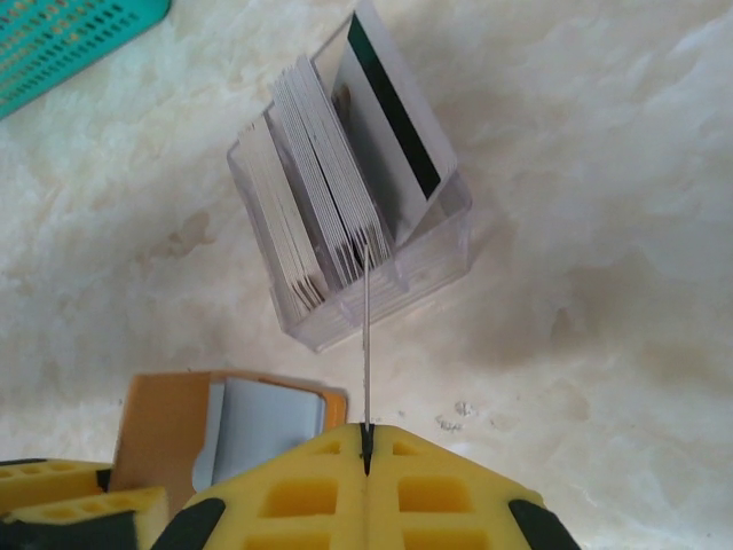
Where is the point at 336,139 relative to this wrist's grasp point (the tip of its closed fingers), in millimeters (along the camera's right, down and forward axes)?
(-12, -89, 79)

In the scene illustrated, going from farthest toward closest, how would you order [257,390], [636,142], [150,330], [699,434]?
[150,330] > [257,390] > [636,142] > [699,434]

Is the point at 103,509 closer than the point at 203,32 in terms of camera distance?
Yes

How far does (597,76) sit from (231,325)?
0.760 feet

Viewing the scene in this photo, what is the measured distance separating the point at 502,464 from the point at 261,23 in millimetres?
303

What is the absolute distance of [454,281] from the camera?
21.4cm

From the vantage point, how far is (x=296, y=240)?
7.49 inches

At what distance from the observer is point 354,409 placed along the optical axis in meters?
0.23

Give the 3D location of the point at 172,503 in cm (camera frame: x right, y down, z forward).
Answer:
(-9.3, 10.7, 21.3)

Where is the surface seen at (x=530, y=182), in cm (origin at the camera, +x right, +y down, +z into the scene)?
(7.4, -4.4, 20.3)

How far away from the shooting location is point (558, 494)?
7.11 inches

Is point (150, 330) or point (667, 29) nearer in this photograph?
point (667, 29)

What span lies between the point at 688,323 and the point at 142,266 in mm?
323

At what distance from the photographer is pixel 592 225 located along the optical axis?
0.620 ft

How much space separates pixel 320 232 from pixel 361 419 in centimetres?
10.0

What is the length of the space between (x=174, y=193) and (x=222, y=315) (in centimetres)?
10.3

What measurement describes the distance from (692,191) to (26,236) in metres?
0.49

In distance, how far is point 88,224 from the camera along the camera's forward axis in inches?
14.26

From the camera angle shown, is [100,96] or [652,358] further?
[100,96]

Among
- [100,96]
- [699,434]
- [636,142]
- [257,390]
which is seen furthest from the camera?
[100,96]

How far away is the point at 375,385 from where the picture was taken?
8.86 inches

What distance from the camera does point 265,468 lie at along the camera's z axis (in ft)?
0.24

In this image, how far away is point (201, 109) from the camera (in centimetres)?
31.7

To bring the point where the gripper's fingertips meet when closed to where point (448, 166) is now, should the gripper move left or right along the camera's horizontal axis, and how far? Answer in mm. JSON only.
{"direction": "right", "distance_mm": 27}

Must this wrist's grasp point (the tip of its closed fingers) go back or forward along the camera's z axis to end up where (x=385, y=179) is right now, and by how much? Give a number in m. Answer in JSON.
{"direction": "forward", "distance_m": 0.088}

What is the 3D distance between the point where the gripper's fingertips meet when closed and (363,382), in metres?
0.14

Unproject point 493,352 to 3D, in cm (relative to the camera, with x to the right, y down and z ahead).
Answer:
(5.6, 3.2, 20.1)
